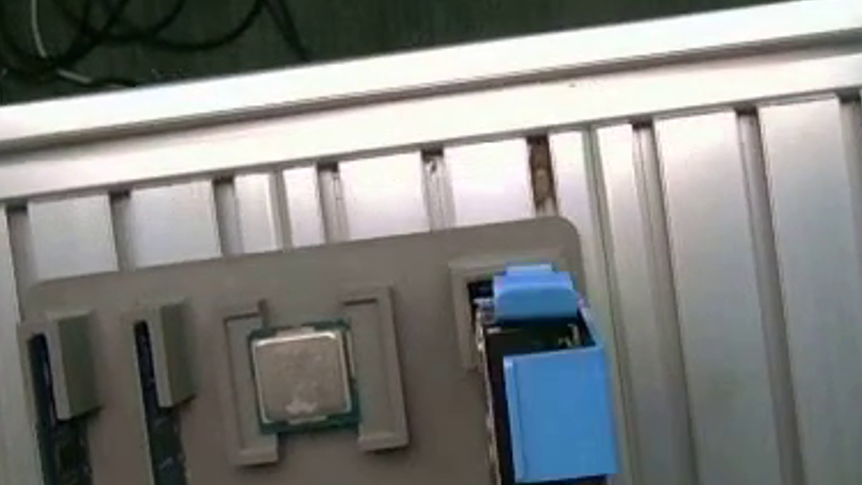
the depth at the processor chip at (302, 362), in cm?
About 32.4 centimeters
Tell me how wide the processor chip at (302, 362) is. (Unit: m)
About 0.034 meters
